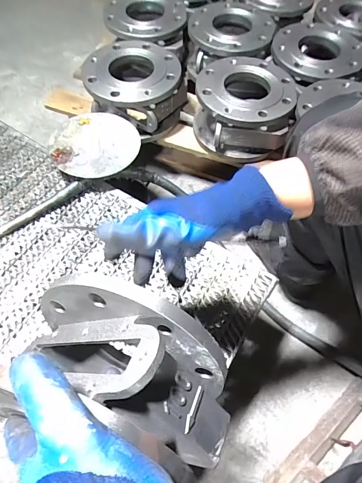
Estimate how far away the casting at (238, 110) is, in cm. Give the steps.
Opposite edges: (245, 56), (245, 163)
Physical span ≈ 25.2 cm
Apparent span = 163 - 56 = 107 px
Focal length ≈ 330 px
Depth = focal length * physical span / apparent span = 330 * 25.2 / 107 = 77.7 cm
